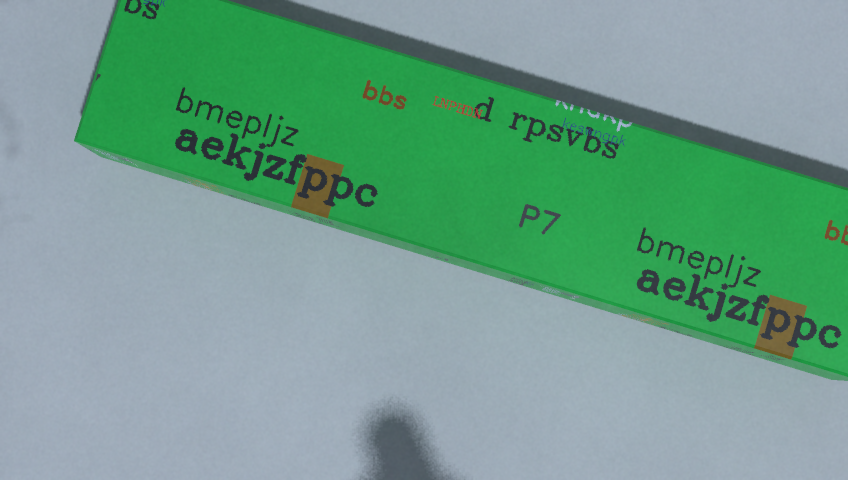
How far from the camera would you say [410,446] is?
1.601ft

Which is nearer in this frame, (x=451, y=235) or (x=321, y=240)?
(x=451, y=235)

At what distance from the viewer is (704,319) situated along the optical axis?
1.479 ft

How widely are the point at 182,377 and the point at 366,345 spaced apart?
5.1cm

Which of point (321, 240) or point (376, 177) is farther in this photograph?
point (321, 240)

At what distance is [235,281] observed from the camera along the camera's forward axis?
491mm

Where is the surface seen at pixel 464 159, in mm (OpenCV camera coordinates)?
(10, -20, 453)

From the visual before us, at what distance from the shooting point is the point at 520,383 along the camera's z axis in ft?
1.60

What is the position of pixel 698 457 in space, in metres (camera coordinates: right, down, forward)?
(0.075, 0.059, 0.488)

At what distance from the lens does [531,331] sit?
19.29 inches

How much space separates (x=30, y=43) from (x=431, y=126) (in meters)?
0.12

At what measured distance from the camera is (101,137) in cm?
45.4

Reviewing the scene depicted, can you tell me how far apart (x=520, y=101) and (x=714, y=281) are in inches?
2.63

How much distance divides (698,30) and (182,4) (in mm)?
143

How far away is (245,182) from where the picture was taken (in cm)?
45.3

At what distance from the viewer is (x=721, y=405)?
0.49m

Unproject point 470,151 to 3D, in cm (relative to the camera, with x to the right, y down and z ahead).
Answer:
(1.2, -2.2, 45.4)

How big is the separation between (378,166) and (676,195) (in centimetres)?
7.6

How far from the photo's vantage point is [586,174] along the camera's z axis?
45.3 cm

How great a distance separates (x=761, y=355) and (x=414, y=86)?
4.59 inches
